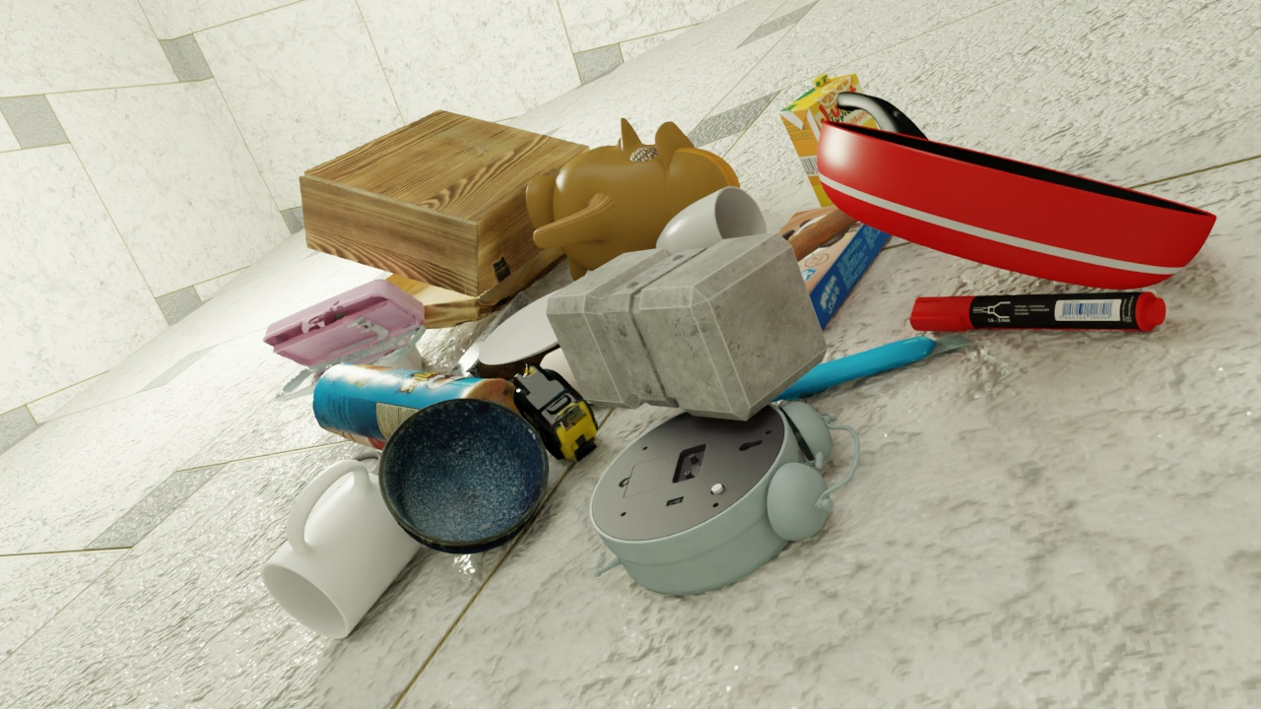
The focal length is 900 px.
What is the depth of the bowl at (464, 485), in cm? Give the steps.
Opposite edges: (379, 476), (548, 476)
True size parallel to the image plane ≈ 11.9 cm
Apparent size = 548 - 379 = 169 px
Depth = focal length * true size / apparent size = 900 * 11.9 / 169 = 63.4 cm
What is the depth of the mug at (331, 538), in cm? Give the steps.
Opposite edges: (378, 480), (276, 601)
True size parallel to the image plane ≈ 10.9 cm
Apparent size = sqrt((378 - 276)^2 + (601 - 480)^2) = 158 px
Depth = focal length * true size / apparent size = 900 * 10.9 / 158 = 62.1 cm
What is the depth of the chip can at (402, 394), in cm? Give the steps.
Opposite edges: (313, 390), (517, 412)
True size parallel to the image plane ≈ 17.5 cm
Apparent size = sqrt((517 - 313)^2 + (412 - 390)^2) = 205 px
Depth = focal length * true size / apparent size = 900 * 17.5 / 205 = 76.8 cm
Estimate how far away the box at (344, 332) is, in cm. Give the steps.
Opposite edges: (265, 343), (425, 309)
True size parallel to the image plane ≈ 17.8 cm
Apparent size = sqrt((425 - 265)^2 + (343 - 309)^2) = 164 px
Depth = focal length * true size / apparent size = 900 * 17.8 / 164 = 97.7 cm
